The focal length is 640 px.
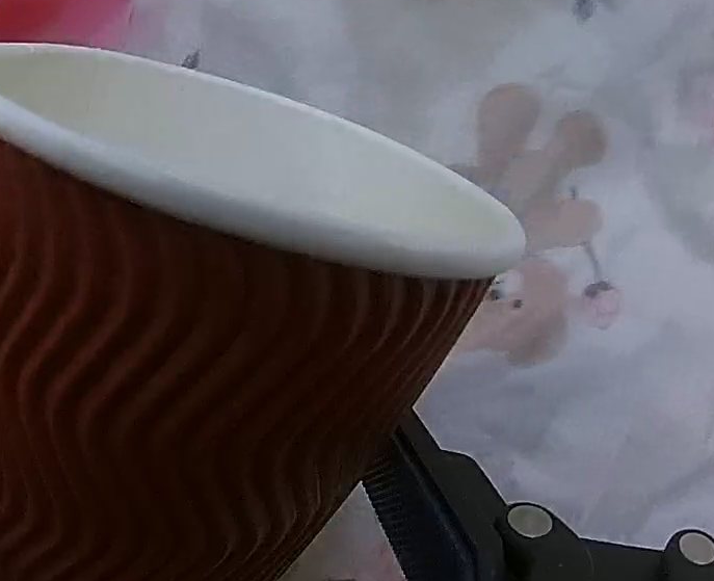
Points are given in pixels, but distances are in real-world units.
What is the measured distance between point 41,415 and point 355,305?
39 mm

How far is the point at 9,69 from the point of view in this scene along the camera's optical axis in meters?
0.092

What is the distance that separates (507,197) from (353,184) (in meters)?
0.058

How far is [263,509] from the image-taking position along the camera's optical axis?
0.081 meters

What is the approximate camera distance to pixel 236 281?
60 mm

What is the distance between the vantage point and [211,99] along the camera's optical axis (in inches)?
4.93

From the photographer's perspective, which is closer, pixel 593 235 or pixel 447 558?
pixel 447 558

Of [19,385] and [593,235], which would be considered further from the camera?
[593,235]

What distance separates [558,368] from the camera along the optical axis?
0.161 m

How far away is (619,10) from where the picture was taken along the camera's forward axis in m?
0.165

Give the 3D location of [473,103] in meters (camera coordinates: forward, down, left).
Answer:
(0.172, -0.050, -0.034)

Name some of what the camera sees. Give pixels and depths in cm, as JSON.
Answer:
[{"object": "red ripple paper cup", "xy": [164, 387], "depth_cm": 6.6}]

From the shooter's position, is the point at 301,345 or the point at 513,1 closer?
the point at 301,345

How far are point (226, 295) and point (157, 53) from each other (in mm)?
165

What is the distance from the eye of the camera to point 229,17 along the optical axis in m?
0.191

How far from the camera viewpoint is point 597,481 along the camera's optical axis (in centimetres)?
15.5

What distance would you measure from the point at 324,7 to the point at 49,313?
153 mm

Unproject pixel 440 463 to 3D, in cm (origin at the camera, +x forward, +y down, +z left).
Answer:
(10.0, 2.7, -1.4)
